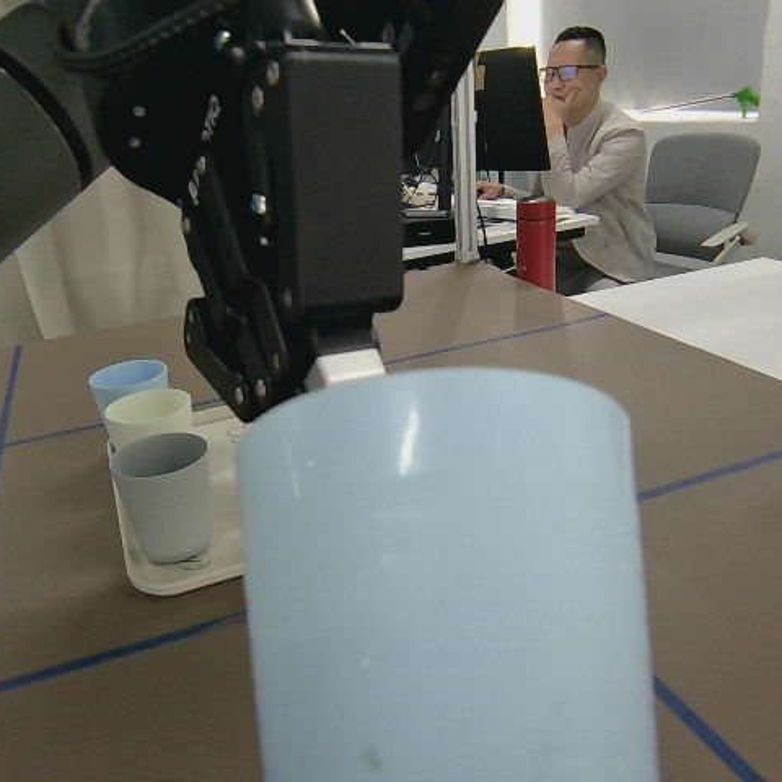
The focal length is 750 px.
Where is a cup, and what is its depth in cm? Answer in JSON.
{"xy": [447, 611], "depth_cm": 12.8}
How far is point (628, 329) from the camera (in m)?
0.99
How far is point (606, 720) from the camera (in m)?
0.13
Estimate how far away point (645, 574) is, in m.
0.53
